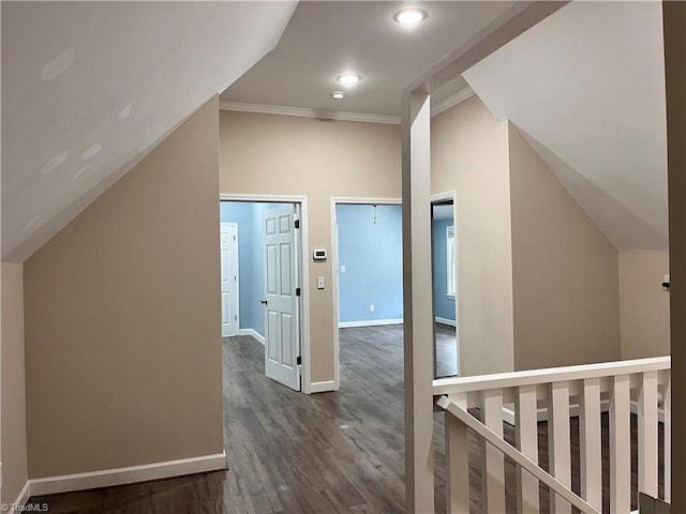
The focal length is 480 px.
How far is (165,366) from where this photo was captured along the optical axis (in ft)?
10.4

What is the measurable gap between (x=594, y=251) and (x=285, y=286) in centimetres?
305

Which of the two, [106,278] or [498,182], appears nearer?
[106,278]

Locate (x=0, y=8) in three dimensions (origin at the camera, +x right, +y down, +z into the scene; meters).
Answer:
(-0.52, -0.38, 0.73)

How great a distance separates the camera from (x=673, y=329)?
0.62m

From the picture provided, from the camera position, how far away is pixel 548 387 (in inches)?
78.9

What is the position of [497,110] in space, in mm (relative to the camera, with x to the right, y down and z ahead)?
(1293, -1221, 4039)

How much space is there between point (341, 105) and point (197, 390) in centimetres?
307

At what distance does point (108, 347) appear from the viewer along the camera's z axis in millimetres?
3059

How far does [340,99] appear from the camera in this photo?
15.2ft

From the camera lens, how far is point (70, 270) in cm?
298

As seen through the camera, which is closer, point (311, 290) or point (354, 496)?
point (354, 496)

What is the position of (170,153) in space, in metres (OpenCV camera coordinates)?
(-1.13, -0.68, 3.19)

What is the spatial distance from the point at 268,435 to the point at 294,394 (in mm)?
1110

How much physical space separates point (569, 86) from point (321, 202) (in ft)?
8.58

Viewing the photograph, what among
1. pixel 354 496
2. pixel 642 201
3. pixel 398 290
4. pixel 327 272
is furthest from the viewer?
pixel 398 290

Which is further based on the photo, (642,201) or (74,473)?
(642,201)

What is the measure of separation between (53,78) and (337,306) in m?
4.36

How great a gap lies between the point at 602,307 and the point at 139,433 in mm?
3867

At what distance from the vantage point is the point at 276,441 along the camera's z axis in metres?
3.75

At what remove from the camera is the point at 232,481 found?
121 inches

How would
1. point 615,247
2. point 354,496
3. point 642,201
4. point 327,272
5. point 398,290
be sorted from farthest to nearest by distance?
point 398,290 → point 327,272 → point 615,247 → point 642,201 → point 354,496

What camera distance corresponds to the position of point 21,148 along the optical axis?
3.95 ft
